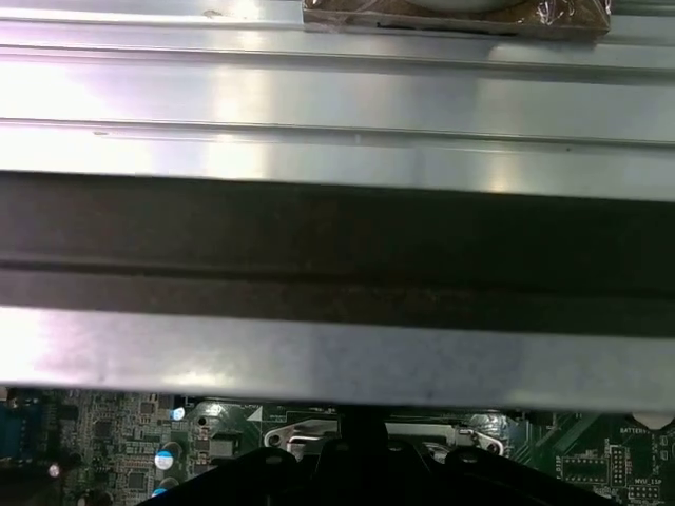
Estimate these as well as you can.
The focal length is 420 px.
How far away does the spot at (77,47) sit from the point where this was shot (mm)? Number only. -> 225
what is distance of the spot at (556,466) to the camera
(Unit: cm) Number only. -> 18.3
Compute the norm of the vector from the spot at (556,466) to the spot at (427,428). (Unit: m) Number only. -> 0.060
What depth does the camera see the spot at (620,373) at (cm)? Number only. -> 11.7
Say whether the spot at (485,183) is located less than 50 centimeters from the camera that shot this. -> yes
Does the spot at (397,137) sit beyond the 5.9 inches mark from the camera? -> yes
